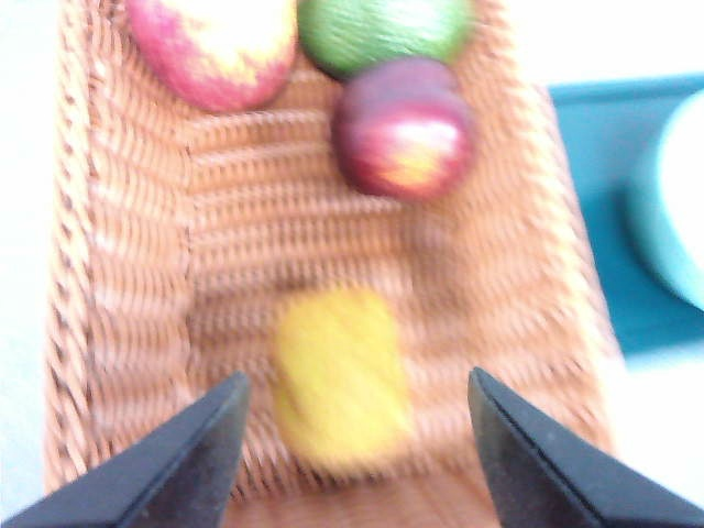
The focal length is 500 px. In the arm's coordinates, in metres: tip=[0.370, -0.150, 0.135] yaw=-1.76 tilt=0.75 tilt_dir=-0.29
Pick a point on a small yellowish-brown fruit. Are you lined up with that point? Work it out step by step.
Small yellowish-brown fruit: at (339, 380)
Going straight down, the gripper lands at: (348, 410)
Gap right in the picture ≈ -0.003 m
Gap up in the picture ≈ 0.010 m
Picture right, in the arm's axes = (cos(yaw), sin(yaw)) = (cos(-1.76), sin(-1.76)) = (-0.188, -0.982)
Picture up, in the arm's axes = (-sin(yaw), cos(yaw)) = (0.982, -0.188)
Move = gap right × picture right + gap up × picture up = -0.003 × (-0.188, -0.982) + 0.010 × (0.982, -0.188) = (0.010, 0.001) m
Target = tip + move = (0.370, -0.150) + (0.010, 0.001) = (0.380, -0.149) m
Length of the move = √(0.010² + 0.001²) = 0.010 m
Lined up (within 0.02 m)? 0.010 < 0.02, so yes
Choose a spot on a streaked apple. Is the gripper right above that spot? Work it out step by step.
Streaked apple: at (215, 50)
Going straight down, the gripper lands at: (348, 410)
Gap right in the picture ≈ -0.056 m
Gap up in the picture ≈ 0.138 m
Picture right, in the arm's axes = (cos(yaw), sin(yaw)) = (cos(-1.76), sin(-1.76)) = (-0.188, -0.982)
Picture up, in the arm's axes = (-sin(yaw), cos(yaw)) = (0.982, -0.188)
Move = gap right × picture right + gap up × picture up = -0.056 × (-0.188, -0.982) + 0.138 × (0.982, -0.188) = (0.146, 0.029) m
Target = tip + move = (0.370, -0.150) + (0.146, 0.029) = (0.516, -0.121) m
Length of the move = √(0.146² + 0.029²) = 0.149 m
Lined up (within 0.02 m)? 0.149 ≥ 0.02, so no
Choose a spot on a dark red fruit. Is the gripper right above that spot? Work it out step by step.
Dark red fruit: at (404, 128)
Going straight down, the gripper lands at: (348, 410)
Gap right in the picture ≈ 0.021 m
Gap up in the picture ≈ 0.108 m
Picture right, in the arm's axes = (cos(yaw), sin(yaw)) = (cos(-1.76), sin(-1.76)) = (-0.188, -0.982)
Picture up, in the arm's axes = (-sin(yaw), cos(yaw)) = (0.982, -0.188)
Move = gap right × picture right + gap up × picture up = 0.021 × (-0.188, -0.982) + 0.108 × (0.982, -0.188) = (0.102, -0.041) m
Target = tip + move = (0.370, -0.150) + (0.102, -0.041) = (0.472, -0.191) m
Length of the move = √(0.102² + (-0.041)²) = 0.110 m
Lined up (within 0.02 m)? 0.110 ≥ 0.02, so no
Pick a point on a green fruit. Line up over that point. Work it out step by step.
Green fruit: at (380, 28)
Going straight down, the gripper lands at: (348, 410)
Gap right in the picture ≈ 0.013 m
Gap up in the picture ≈ 0.161 m
Picture right, in the arm's axes = (cos(yaw), sin(yaw)) = (cos(-1.76), sin(-1.76)) = (-0.188, -0.982)
Picture up, in the arm's axes = (-sin(yaw), cos(yaw)) = (0.982, -0.188)
Move = gap right × picture right + gap up × picture up = 0.013 × (-0.188, -0.982) + 0.161 × (0.982, -0.188) = (0.156, -0.043) m
Target = tip + move = (0.370, -0.150) + (0.156, -0.043) = (0.526, -0.193) m
Length of the move = √(0.156² + (-0.043)²) = 0.162 m
Lined up to begin with (within 0.02 m)? 0.162 ≥ 0.02, so no
